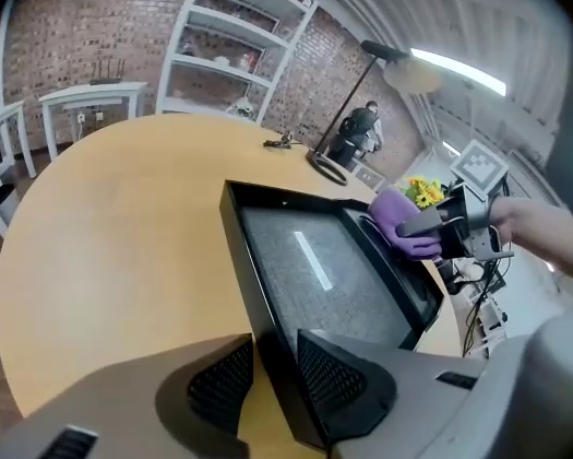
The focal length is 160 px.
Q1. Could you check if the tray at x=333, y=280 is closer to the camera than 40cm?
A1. Yes

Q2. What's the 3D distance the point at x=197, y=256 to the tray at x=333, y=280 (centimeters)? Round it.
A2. Around 14cm

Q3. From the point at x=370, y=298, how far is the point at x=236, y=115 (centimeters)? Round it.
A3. Around 185cm

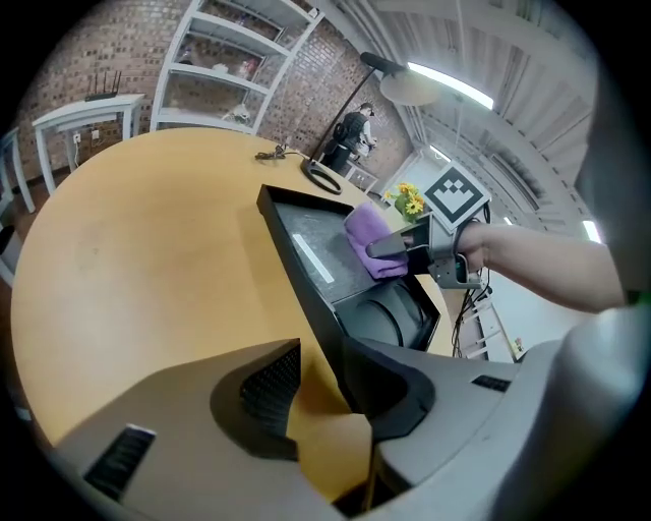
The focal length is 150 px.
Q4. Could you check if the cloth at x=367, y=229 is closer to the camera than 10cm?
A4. No

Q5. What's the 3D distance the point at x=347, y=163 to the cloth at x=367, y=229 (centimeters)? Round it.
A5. Around 269cm

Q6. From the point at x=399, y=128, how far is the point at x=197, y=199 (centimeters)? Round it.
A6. Around 488cm

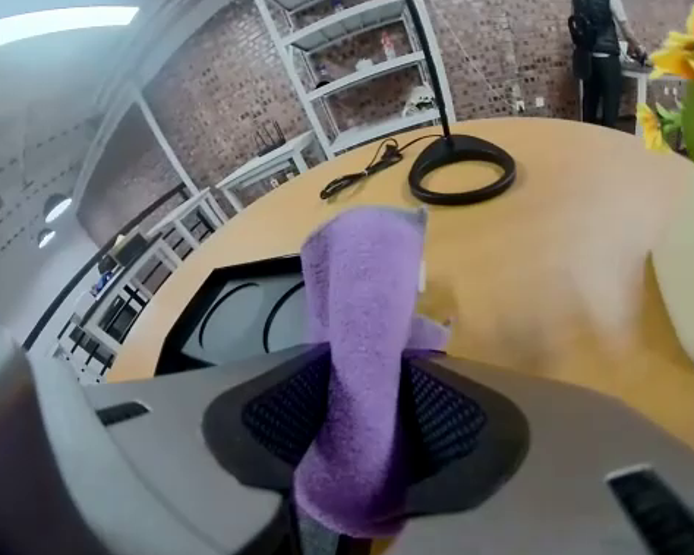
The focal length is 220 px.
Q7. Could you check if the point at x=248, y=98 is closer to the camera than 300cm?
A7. Yes

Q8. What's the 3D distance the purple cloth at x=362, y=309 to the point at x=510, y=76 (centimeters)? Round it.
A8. Around 249cm

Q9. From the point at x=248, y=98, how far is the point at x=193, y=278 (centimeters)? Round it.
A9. Around 241cm

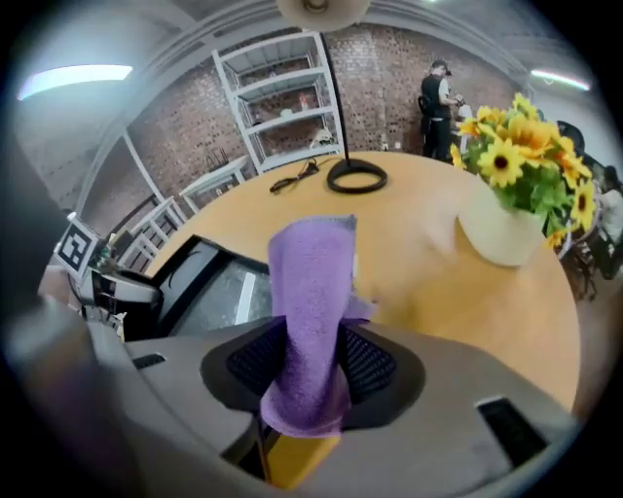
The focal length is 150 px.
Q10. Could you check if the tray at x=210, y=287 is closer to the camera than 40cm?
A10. Yes

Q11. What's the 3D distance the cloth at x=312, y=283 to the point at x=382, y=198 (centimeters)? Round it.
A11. Around 24cm

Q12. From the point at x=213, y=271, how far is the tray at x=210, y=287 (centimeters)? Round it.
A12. Around 3cm

